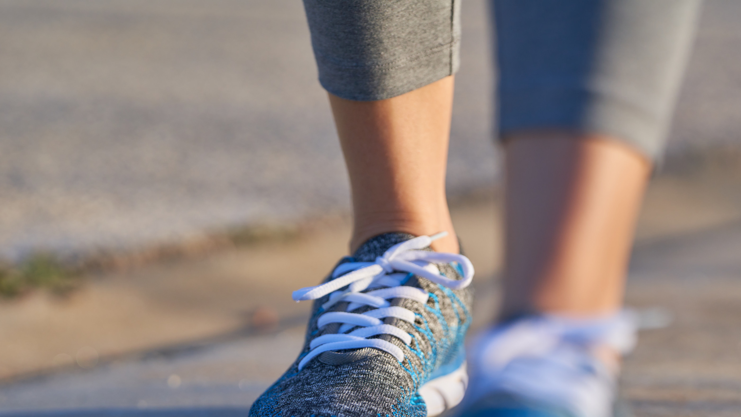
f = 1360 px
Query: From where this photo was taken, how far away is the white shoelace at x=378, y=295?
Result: That's 84.4 centimeters.
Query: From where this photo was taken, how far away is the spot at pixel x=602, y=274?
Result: That's 62.7 centimeters.
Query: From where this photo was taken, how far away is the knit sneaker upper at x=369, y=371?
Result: That's 80.7 centimeters.
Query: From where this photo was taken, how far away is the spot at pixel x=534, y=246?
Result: That's 62.4 centimeters.
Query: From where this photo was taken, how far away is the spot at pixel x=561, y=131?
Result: That's 62.2 centimeters.
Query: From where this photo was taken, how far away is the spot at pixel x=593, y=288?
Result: That's 62.3 centimeters.
